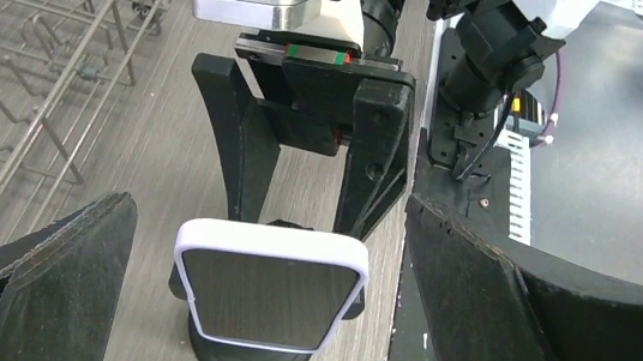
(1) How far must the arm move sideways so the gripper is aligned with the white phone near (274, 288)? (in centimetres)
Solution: right by 0.1 cm
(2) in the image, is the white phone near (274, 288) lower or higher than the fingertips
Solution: lower
